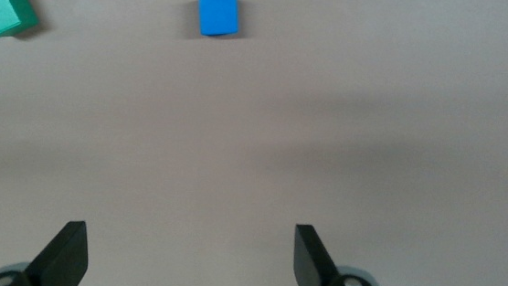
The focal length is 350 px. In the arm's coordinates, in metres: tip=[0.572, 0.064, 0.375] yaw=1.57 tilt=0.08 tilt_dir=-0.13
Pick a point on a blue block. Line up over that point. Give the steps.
Blue block: pixel (218, 9)
Going straight down, the gripper lands at: (210, 95)
Error right in the image ≈ 0.015 m
Error up in the image ≈ 0.122 m
Image right, in the arm's axes = (cos(yaw), sin(yaw)) = (cos(1.57), sin(1.57)) = (0.001, 1.000)
Image up, in the arm's axes = (-sin(yaw), cos(yaw)) = (-1.000, 0.001)
Move = error right × image right + error up × image up = 0.015 × (0.001, 1.000) + 0.122 × (-1.000, 0.001) = (-0.122, 0.015) m
Goal = tip + move = (0.572, 0.064) + (-0.122, 0.015) = (0.450, 0.079) m
Length of the move = √((-0.122)² + 0.015²) = 0.123 m
Lined up already (within 0.02 m)? 0.123 ≥ 0.02, so no
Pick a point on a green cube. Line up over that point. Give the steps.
Green cube: pixel (5, 12)
Going straight down, the gripper lands at: (210, 95)
Error right in the image ≈ -0.262 m
Error up in the image ≈ 0.123 m
Image right, in the arm's axes = (cos(yaw), sin(yaw)) = (cos(1.57), sin(1.57)) = (0.001, 1.000)
Image up, in the arm's axes = (-sin(yaw), cos(yaw)) = (-1.000, 0.001)
Move = error right × image right + error up × image up = -0.262 × (0.001, 1.000) + 0.123 × (-1.000, 0.001) = (-0.123, -0.262) m
Goal = tip + move = (0.572, 0.064) + (-0.123, -0.262) = (0.449, -0.198) m
Length of the move = √((-0.123)² + (-0.262)²) = 0.289 m
Lined up already (within 0.02 m)? 0.289 ≥ 0.02, so no
